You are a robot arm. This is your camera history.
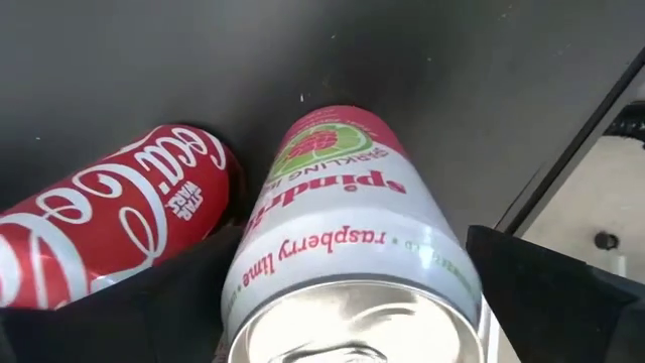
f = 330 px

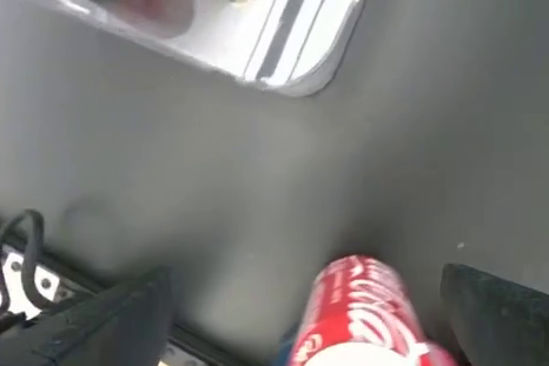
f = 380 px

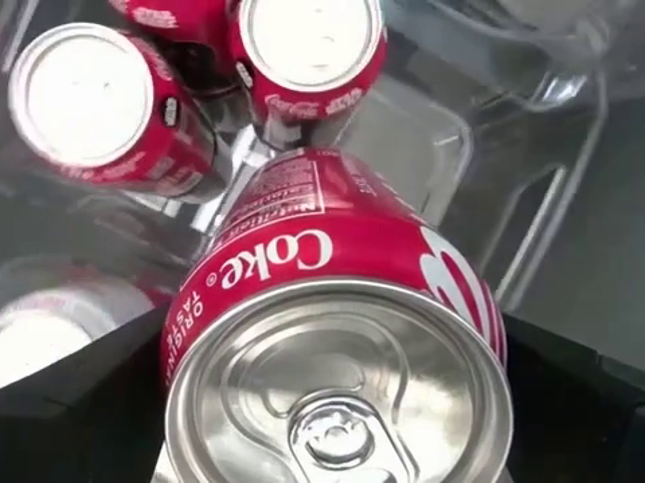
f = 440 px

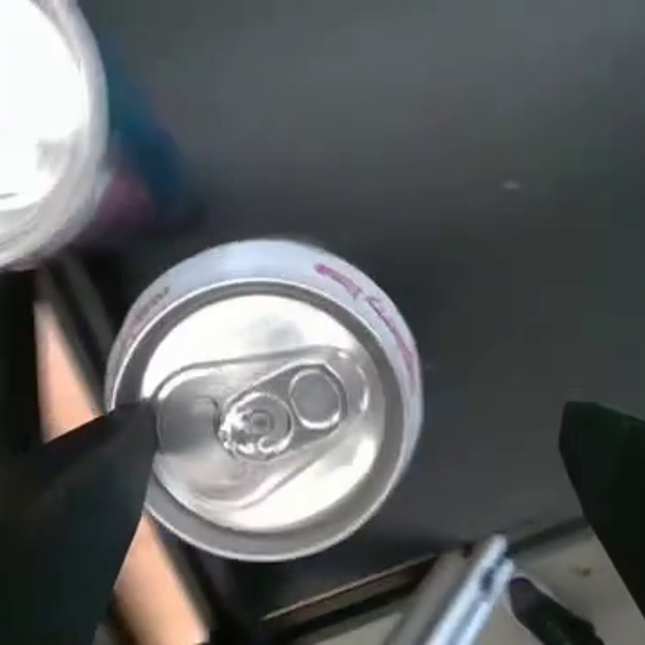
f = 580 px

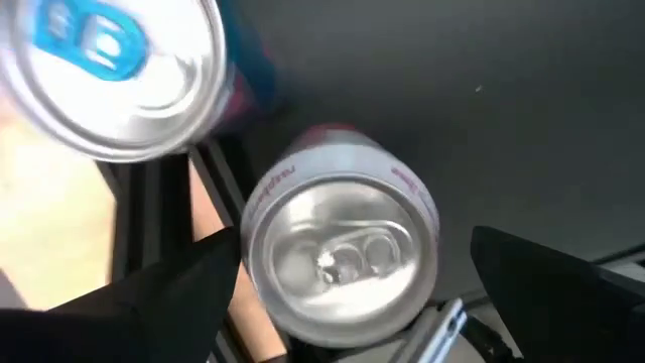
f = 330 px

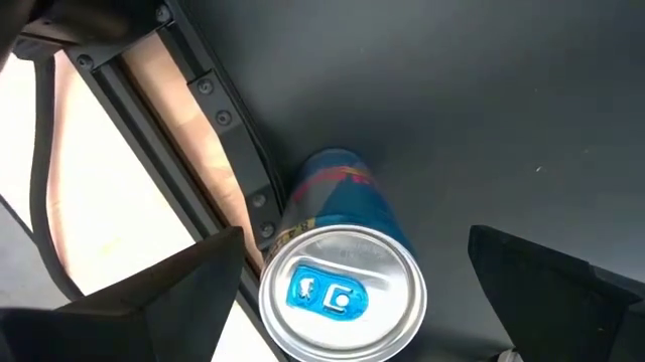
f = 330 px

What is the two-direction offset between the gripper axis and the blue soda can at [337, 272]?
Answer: Adjust 0.6cm to the left and 0.3cm down.
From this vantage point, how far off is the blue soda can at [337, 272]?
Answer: Looks like 9.9cm.
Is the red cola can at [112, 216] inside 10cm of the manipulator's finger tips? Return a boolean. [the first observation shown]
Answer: True
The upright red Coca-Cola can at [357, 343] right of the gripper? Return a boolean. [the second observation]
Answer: True
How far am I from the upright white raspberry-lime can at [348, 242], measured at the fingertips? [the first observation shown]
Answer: Roughly 4.4cm.
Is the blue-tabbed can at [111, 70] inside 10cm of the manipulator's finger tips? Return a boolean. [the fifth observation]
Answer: True
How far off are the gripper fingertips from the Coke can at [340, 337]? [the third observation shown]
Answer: About 3.9cm straight-line.
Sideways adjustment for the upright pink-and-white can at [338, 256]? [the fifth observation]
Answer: About 0.6cm to the left.
